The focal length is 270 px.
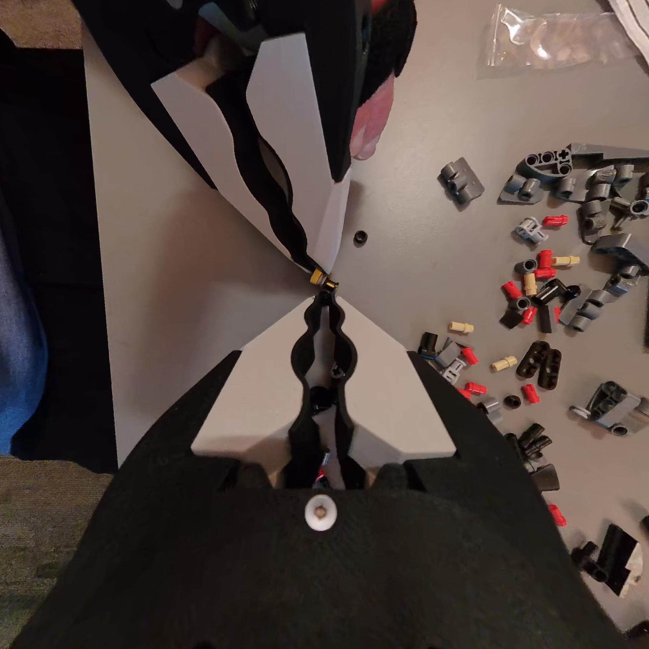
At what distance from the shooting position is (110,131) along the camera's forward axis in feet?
0.58

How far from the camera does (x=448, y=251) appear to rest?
16.2 centimetres

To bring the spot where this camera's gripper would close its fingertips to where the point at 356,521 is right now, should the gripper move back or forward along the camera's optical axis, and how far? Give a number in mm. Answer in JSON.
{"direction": "back", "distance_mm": 104}

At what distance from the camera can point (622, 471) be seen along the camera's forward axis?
0.508ft

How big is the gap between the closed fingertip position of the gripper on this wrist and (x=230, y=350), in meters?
0.07

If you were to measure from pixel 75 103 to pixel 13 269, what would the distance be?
15.5 cm

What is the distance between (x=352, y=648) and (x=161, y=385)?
17.9cm

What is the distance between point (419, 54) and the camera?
0.527ft

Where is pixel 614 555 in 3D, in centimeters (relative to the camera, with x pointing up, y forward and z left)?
(-12.8, 15.1, -16.1)

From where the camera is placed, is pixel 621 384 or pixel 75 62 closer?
pixel 621 384

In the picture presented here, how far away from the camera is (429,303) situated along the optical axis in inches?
6.42

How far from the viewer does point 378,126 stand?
123mm

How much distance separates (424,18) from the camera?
160 millimetres

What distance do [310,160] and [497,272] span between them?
126 mm

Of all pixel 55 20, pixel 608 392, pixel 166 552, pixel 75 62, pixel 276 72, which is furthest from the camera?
pixel 55 20

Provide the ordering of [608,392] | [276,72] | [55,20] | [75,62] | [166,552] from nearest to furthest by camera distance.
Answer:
[166,552]
[276,72]
[608,392]
[75,62]
[55,20]

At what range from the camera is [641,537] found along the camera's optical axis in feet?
0.51

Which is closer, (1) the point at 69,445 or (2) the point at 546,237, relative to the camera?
(2) the point at 546,237

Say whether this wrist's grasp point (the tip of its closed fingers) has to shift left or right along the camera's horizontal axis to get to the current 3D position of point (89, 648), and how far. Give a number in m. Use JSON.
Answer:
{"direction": "left", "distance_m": 0.031}

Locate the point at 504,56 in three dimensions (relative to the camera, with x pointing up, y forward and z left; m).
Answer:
(0.153, 0.156, -0.103)

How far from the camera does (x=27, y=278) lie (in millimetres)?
237

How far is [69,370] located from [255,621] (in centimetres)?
31.6

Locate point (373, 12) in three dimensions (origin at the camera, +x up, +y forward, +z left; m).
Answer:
(0.089, 0.077, -0.014)

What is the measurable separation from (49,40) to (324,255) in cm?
163.5

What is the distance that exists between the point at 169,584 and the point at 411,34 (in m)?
0.15

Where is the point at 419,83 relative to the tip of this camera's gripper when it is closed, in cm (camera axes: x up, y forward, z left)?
(12.7, 0.9, -5.6)

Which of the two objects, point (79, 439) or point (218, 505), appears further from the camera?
point (79, 439)
